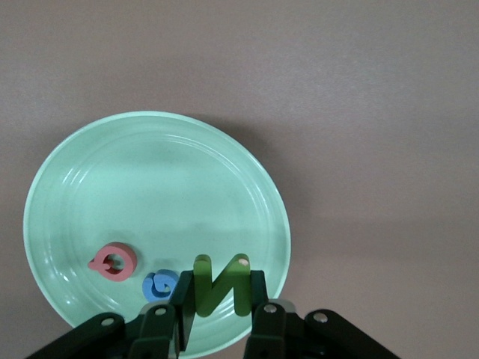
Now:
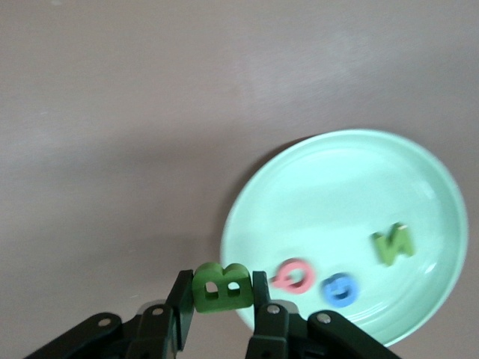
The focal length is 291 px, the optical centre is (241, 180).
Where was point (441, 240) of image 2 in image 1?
[273, 259]
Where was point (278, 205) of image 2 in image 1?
[107, 181]
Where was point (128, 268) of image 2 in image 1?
out of view
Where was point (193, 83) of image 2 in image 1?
[32, 30]
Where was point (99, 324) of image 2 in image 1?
on the gripper
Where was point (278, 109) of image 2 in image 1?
[120, 79]
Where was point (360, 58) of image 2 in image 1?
[215, 41]
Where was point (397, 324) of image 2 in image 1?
[213, 338]
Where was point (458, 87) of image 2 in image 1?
[320, 96]
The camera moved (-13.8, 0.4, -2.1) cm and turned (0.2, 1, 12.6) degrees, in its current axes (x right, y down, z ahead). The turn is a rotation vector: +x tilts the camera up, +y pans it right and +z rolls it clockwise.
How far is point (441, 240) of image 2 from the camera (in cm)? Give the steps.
In image 1: (273, 259)
Lens distortion: small
Corrected for the turn = (273, 259) rotated by (-0.2, -1, -12.6) degrees = (284, 252)
Parallax in x = 284 − 441 = -157 px
Pixels from centre = 284 − 241 = 43 px
Depth = (focal length × move right − pixels from centre × move ahead) / parallax = (291 × (-13.8) − 43 × (-2.1)) / (-157) = (-4015.8 − (-90.3)) / (-157) = -3925.5 / (-157) = 25.0 cm
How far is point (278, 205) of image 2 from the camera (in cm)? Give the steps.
In image 1: (107, 181)
Lens distortion: small
Corrected for the turn = (107, 181) rotated by (-0.2, -1, -12.6) degrees = (104, 212)
Parallax in x = 104 − 278 = -174 px
Pixels from centre = 104 − 241 = -137 px
Depth = (focal length × move right − pixels from centre × move ahead) / parallax = (291 × (-13.8) − (-137) × (-2.1)) / (-174) = (-4015.8 − 287.7) / (-174) = -4303.5 / (-174) = 24.7 cm
